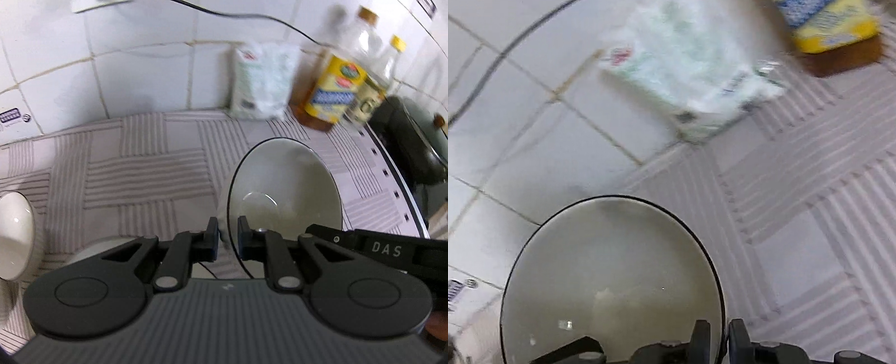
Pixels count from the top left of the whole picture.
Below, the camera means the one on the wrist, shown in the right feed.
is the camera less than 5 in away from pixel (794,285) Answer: no
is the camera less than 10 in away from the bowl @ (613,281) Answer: yes
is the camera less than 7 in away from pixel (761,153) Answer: no
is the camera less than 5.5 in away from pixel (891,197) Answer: no
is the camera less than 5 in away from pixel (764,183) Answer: no
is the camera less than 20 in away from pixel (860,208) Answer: yes
